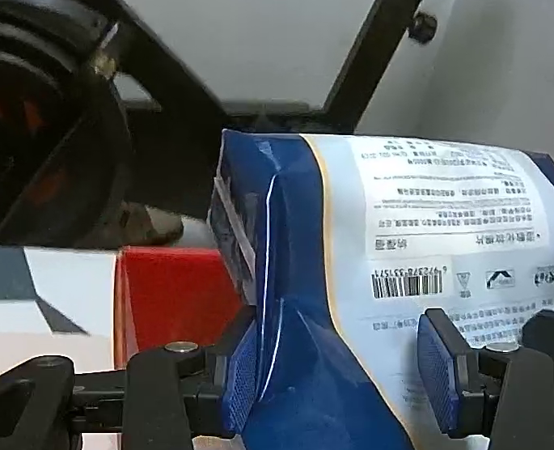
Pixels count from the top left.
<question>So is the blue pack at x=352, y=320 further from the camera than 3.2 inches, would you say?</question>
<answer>Yep.</answer>
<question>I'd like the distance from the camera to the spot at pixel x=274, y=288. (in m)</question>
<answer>0.144 metres.</answer>
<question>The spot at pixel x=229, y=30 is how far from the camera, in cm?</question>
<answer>114.2 centimetres.</answer>
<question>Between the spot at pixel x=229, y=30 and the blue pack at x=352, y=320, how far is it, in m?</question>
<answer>1.079 metres.</answer>
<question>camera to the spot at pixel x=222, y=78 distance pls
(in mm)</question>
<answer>1197 millimetres.</answer>
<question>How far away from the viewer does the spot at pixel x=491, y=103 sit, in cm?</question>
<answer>106.5 centimetres.</answer>
